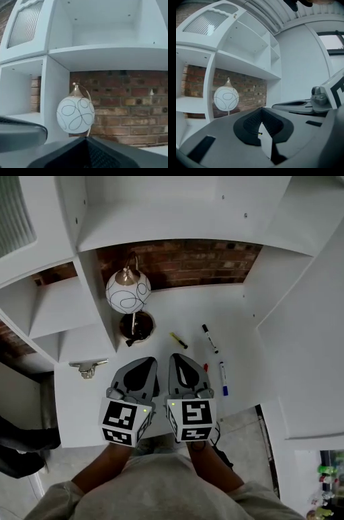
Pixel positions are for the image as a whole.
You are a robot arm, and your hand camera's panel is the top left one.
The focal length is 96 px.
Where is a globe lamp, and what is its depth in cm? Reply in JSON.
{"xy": [75, 115], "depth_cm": 27.1}
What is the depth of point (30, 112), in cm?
54.2
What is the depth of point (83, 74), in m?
0.597
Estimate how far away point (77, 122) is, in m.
0.270
